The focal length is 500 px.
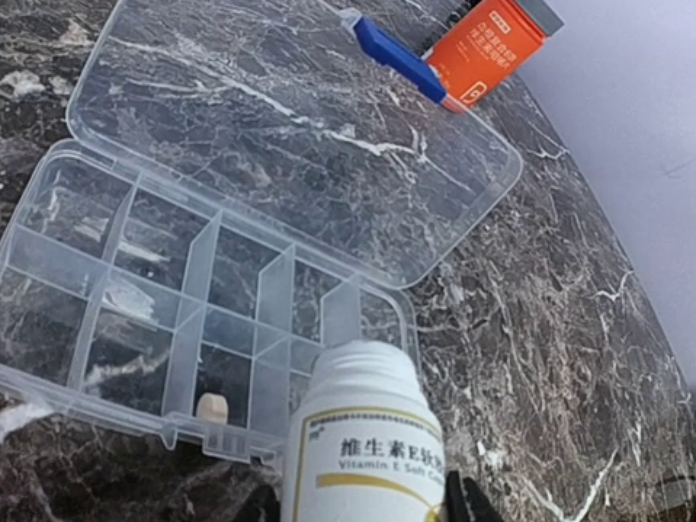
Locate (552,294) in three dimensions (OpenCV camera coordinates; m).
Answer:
(0.139, 0.023, 0.318)

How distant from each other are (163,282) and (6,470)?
6.7cm

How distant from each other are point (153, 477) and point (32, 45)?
0.468 ft

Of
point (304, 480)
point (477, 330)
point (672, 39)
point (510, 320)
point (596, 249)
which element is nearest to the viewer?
point (304, 480)

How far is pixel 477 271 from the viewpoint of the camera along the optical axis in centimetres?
26.0

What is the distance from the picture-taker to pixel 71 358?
0.106 m

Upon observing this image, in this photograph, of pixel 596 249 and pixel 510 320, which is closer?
pixel 510 320

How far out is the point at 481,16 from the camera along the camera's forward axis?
30.7 centimetres

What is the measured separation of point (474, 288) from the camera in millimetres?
249

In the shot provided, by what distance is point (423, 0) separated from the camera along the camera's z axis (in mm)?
499

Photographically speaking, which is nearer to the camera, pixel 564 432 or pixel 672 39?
pixel 564 432

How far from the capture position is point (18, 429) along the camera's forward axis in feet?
0.294

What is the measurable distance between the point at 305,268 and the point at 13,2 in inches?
5.85

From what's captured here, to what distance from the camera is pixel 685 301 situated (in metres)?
0.553

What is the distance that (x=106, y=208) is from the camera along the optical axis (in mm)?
132

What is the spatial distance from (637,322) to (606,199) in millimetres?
245

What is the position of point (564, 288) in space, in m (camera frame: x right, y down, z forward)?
(0.157, 0.021, 0.339)

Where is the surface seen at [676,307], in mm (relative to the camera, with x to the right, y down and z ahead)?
(434, 66, 561)

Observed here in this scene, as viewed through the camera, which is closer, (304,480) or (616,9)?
(304,480)

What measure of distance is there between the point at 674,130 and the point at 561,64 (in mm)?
200

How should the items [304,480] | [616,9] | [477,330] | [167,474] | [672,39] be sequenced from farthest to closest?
[616,9]
[672,39]
[477,330]
[167,474]
[304,480]

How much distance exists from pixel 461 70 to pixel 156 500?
0.319 meters

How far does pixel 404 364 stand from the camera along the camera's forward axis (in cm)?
10.9
